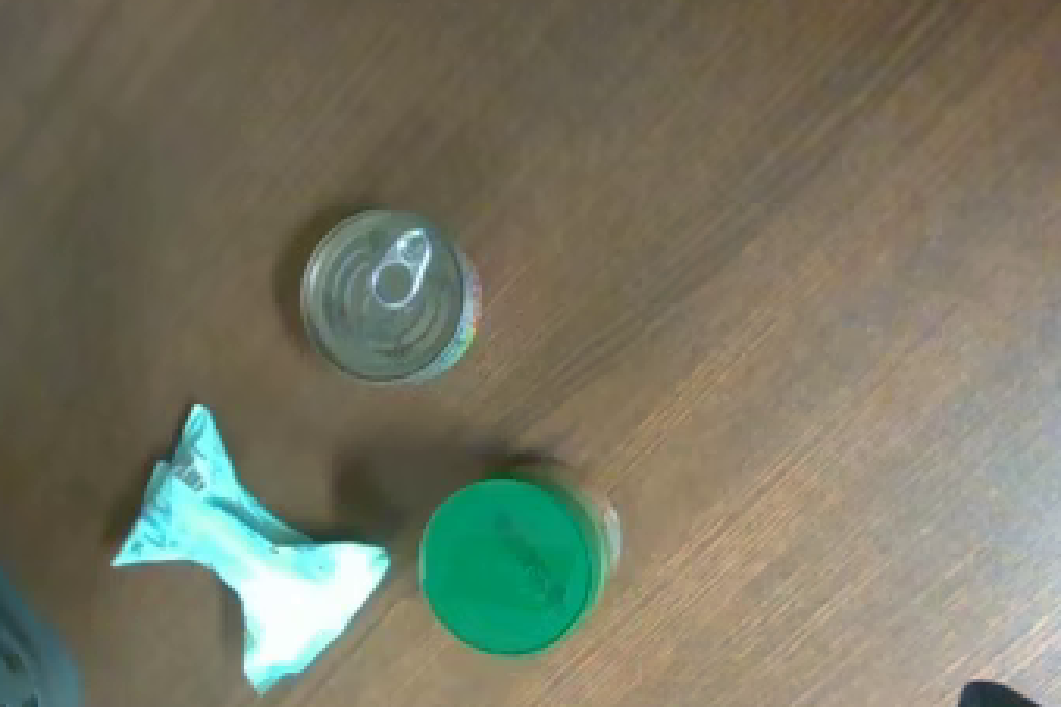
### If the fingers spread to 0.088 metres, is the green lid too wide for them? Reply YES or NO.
NO

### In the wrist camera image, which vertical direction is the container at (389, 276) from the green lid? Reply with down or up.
up

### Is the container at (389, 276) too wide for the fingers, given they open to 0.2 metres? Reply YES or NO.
NO

